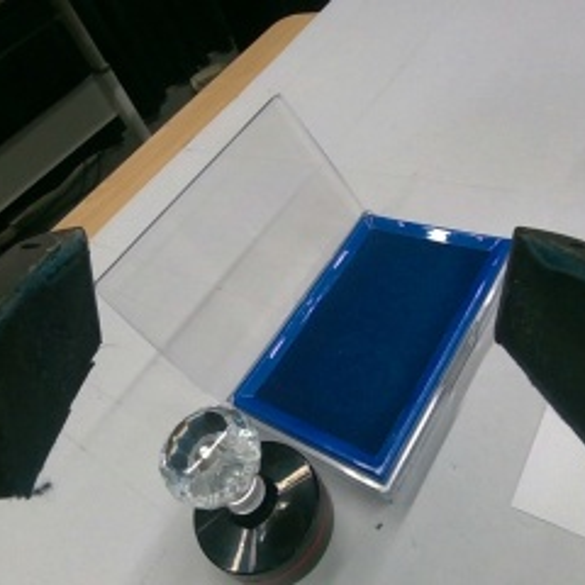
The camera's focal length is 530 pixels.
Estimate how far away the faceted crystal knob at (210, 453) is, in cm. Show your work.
Actual size ≈ 3.1 cm
Opposite edges: (210, 408), (210, 508)
Size in the image = 508 - 408 = 100 px
Depth = focal length · actual size / size in the image = 530 · 3.1 / 100 = 16.4 cm
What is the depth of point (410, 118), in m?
0.376
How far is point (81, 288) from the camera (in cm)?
9.6
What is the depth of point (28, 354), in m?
0.077
